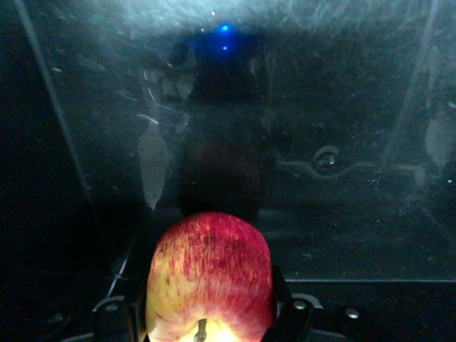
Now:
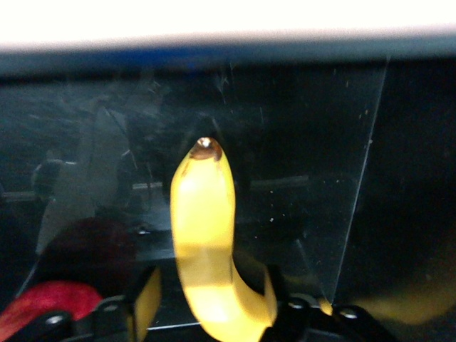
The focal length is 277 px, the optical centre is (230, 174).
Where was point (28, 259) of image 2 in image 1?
[196, 183]
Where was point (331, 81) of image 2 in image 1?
out of view
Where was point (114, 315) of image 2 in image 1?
on the gripper
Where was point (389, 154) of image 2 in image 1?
out of view
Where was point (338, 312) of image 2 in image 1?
on the gripper
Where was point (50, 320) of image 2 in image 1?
on the gripper
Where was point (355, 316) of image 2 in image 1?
on the gripper
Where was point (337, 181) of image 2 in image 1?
out of view
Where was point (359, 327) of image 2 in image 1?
on the gripper
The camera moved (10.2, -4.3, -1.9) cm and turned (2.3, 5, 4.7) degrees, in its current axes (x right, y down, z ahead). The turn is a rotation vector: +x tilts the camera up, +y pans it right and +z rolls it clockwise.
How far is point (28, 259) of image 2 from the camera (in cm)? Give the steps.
Match in image 1: (196, 183)
Lens distortion: small
With the camera's turn undone = (196, 183) rotated by (-2.3, -5, -4.7) degrees = (172, 198)
Disparity in x = 172 - 28 = 144 px
Pixels from centre = 172 - 230 = -58 px
Depth = (focal length · move right - pixels from centre · move ahead) / disparity = (277 · 10.2 - (-58) · (-1.9)) / 144 = (2825.4 - 110.2) / 144 = 2715.2 / 144 = 18.9 cm
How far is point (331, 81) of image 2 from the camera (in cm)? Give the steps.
Match in image 1: out of view, so can't triangulate
Depth ≈ 14.8 cm
